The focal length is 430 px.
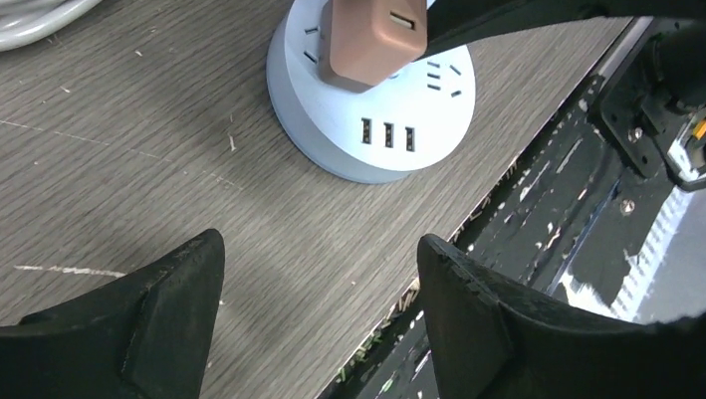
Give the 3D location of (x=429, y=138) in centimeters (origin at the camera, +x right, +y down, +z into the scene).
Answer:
(3.8, -3.0, 21.5)

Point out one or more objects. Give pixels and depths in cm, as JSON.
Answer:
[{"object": "plug", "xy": [370, 24], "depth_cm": 15.4}, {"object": "socket", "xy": [372, 139], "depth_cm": 20.0}]

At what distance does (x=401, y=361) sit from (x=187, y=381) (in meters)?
0.135

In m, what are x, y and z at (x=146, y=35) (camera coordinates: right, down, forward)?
(-0.094, -0.075, 0.189)

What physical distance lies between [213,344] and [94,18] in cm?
15.2

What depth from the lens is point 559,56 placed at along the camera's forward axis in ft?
1.046

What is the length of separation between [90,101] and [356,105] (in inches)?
4.56

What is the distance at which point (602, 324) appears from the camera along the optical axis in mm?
73

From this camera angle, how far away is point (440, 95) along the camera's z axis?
0.223 m

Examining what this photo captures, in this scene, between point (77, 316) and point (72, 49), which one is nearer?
point (77, 316)

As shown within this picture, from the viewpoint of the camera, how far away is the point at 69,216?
6.46 inches

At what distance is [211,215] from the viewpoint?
189 mm

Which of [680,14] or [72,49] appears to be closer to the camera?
[680,14]

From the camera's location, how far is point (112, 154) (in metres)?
0.175

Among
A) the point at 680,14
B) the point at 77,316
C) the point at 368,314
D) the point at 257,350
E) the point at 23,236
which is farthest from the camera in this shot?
the point at 368,314

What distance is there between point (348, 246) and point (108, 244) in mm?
109

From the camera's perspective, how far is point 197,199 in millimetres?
188

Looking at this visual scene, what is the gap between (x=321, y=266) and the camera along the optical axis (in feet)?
0.686
